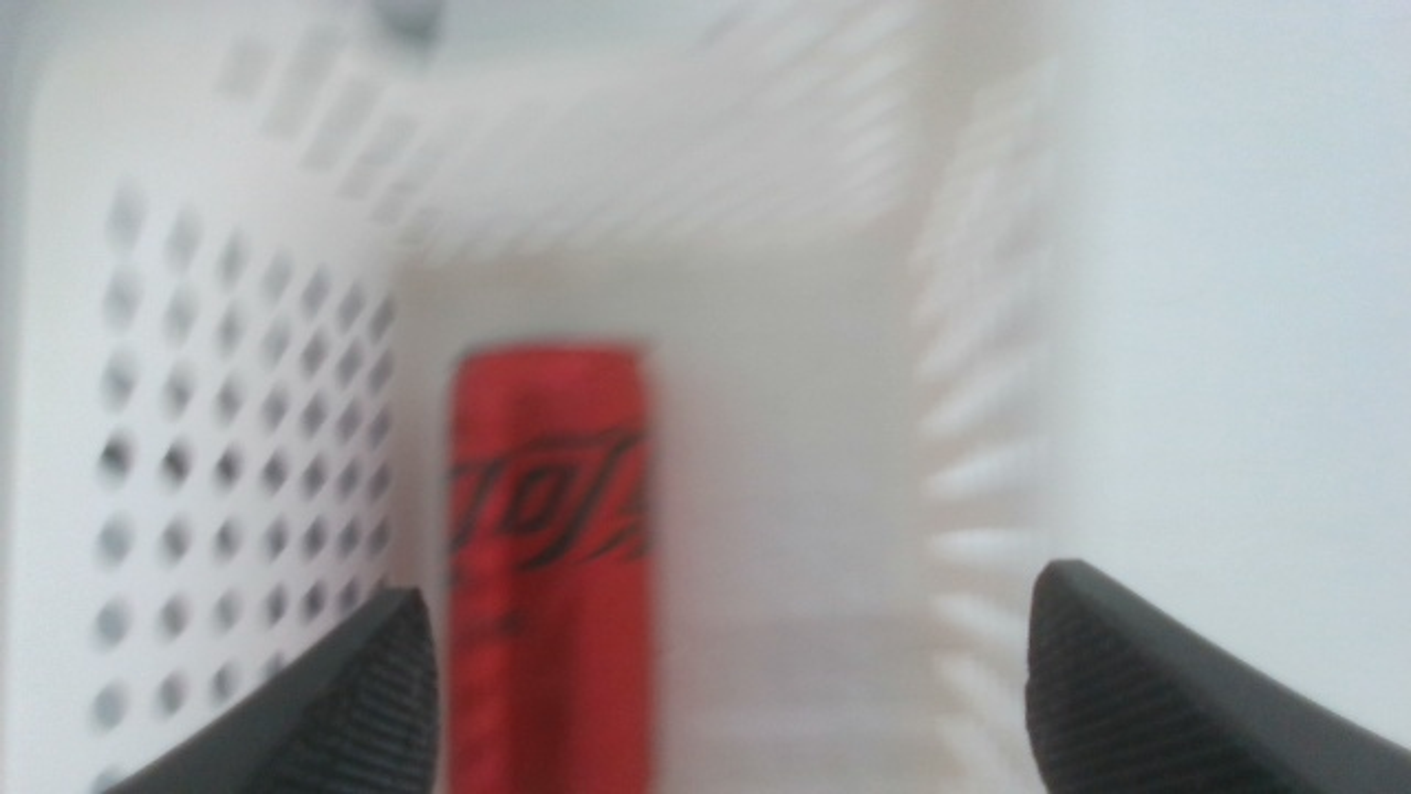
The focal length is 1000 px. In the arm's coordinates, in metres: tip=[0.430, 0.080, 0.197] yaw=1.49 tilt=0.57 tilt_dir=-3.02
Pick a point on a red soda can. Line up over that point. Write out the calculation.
Red soda can: at (547, 550)
Spot straight below the gripper: (801, 620)
Error right in the picture ~ -0.058 m
Error up in the picture ~ 0.018 m
Picture right, in the arm's axes = (cos(yaw), sin(yaw)) = (cos(1.49), sin(1.49)) = (0.081, 0.997)
Picture up, in the arm's axes = (-sin(yaw), cos(yaw)) = (-0.997, 0.081)
Move = error right * picture right + error up * picture up = -0.058 * (0.081, 0.997) + 0.018 * (-0.997, 0.081) = (-0.023, -0.056) m
Goal = tip + move = (0.430, 0.080) + (-0.023, -0.056) = (0.407, 0.024) m
Length of the move = sqrt((-0.023)**2 + (-0.056)**2) = 0.061 m
Lined up before moving (within 0.02 m)? 0.061 >= 0.02, so no
